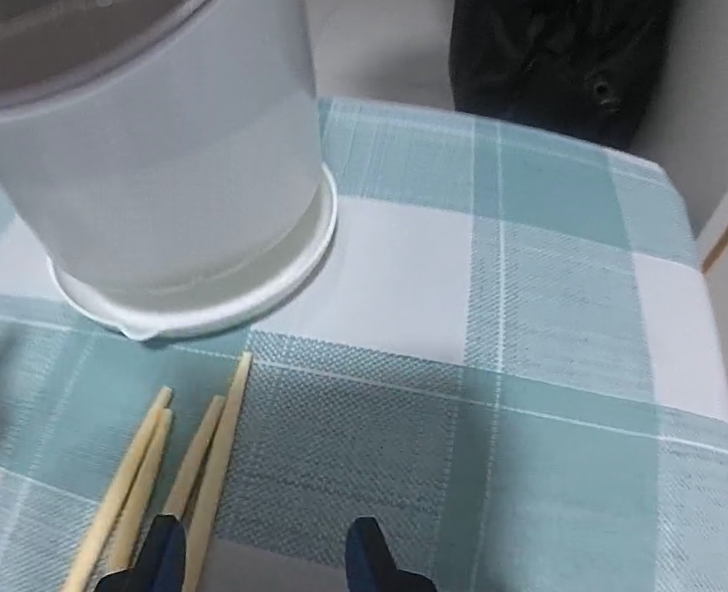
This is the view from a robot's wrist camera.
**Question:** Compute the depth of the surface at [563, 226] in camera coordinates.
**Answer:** 8 in

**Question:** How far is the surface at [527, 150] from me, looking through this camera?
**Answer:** 10 in

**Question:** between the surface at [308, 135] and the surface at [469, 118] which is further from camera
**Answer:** the surface at [469, 118]

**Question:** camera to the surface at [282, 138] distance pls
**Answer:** 5 in

